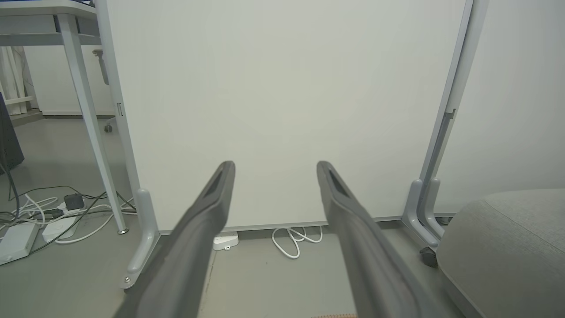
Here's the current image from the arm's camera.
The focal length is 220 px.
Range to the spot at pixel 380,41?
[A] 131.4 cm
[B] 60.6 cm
[B] 60.6 cm

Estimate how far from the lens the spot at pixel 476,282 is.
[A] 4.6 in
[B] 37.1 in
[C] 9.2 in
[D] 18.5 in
[D] 18.5 in

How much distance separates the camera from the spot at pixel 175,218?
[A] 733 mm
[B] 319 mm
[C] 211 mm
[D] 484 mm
[A] 733 mm

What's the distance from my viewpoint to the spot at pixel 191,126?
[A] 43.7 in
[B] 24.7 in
[B] 24.7 in

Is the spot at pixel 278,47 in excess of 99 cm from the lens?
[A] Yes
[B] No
[B] No

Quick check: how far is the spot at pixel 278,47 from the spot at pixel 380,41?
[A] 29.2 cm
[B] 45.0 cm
[A] 29.2 cm

